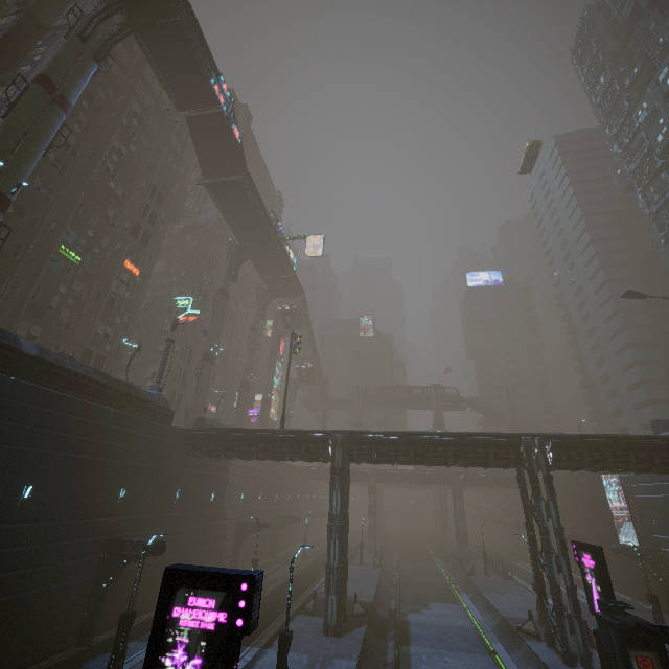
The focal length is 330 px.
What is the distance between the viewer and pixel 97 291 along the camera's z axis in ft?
106

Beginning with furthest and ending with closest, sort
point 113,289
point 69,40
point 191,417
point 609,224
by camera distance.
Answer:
point 609,224
point 191,417
point 113,289
point 69,40

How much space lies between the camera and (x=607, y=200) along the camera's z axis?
65.4m

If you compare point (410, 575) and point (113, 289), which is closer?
point (113, 289)

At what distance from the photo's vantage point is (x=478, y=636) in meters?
24.8

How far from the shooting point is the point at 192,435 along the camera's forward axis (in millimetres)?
26922

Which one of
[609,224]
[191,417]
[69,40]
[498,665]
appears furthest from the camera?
[609,224]

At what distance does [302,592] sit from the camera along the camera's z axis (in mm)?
29469

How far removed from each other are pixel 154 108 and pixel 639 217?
266 ft

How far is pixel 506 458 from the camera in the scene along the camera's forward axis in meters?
22.9

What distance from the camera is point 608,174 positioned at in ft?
221

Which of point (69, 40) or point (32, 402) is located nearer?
point (32, 402)

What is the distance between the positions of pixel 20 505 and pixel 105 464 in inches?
174

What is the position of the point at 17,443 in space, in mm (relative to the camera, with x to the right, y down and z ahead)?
(-14471, 4983, 15258)

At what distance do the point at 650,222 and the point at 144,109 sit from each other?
67739 millimetres

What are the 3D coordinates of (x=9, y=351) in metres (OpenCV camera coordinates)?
(-15.15, 0.80, 15.61)

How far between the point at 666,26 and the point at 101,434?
244 feet

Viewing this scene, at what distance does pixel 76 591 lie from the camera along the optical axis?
58.3ft

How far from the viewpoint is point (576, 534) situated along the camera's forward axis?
131 feet

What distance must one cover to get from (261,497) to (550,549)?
32.6 m

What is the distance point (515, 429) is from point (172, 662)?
7015 centimetres

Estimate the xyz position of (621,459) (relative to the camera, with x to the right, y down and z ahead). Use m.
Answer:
(18.58, 8.09, 21.66)

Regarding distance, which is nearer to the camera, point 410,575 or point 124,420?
point 124,420
